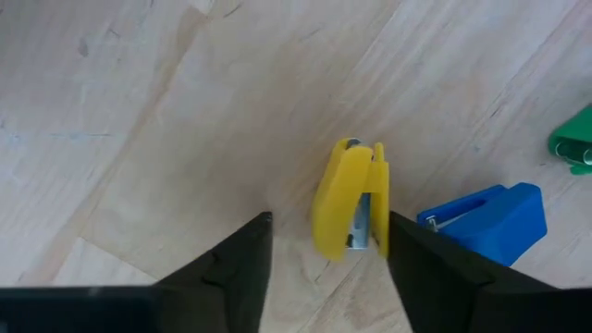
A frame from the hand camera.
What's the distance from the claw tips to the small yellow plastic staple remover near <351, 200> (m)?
0.02

